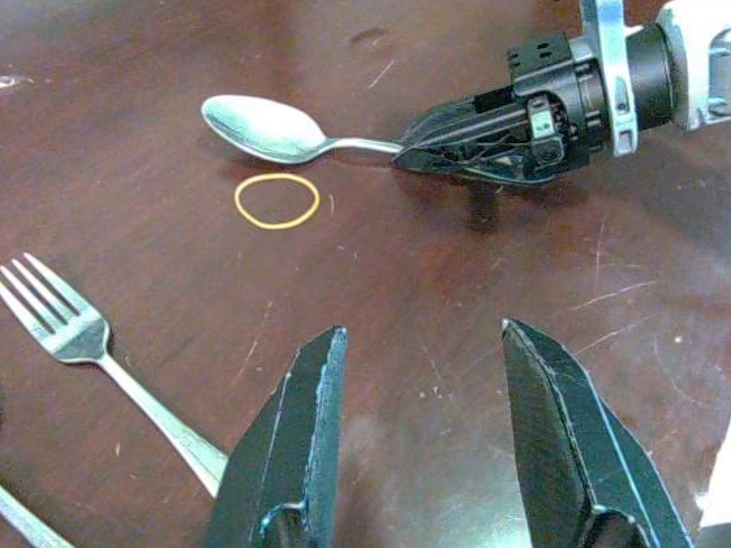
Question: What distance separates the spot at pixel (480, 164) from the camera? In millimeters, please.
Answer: 279 mm

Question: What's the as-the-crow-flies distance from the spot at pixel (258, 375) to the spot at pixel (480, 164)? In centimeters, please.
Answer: 16 cm

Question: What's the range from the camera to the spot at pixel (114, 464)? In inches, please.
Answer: 8 in

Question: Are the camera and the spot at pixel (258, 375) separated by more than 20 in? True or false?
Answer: false

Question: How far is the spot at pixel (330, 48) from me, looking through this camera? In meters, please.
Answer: 0.39 m

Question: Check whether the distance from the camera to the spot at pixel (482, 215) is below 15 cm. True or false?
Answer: false

